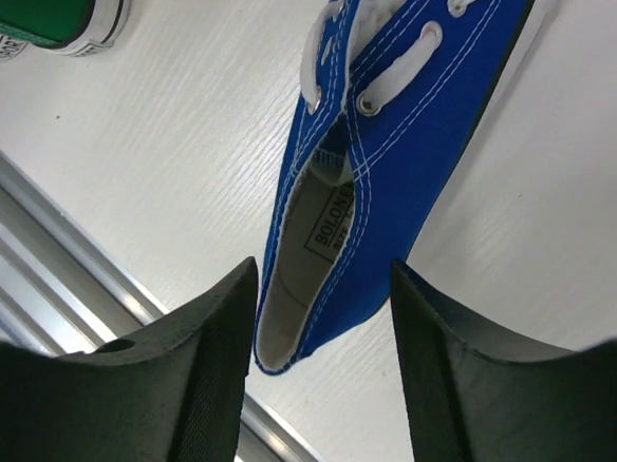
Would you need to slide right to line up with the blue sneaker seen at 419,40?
Yes

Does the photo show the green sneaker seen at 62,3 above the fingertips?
Yes

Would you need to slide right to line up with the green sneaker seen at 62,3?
No

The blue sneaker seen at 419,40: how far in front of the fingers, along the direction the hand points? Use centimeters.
Roughly 5.8 cm

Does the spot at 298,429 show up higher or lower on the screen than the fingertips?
Lower

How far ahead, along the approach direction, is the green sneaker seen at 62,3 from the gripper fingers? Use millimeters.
Roughly 124 mm

